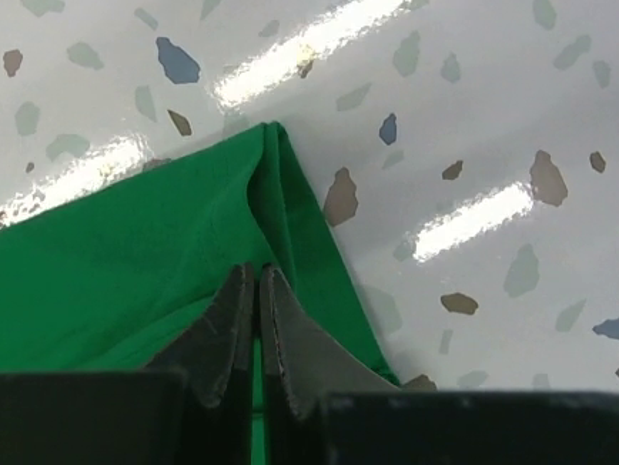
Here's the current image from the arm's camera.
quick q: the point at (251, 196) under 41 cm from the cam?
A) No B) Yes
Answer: B
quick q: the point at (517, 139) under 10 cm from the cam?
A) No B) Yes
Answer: A
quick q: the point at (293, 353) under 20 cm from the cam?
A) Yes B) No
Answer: A
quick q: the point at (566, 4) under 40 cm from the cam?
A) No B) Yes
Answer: B
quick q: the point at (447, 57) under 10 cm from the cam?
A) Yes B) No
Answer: B
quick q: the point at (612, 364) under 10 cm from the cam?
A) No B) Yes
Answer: A
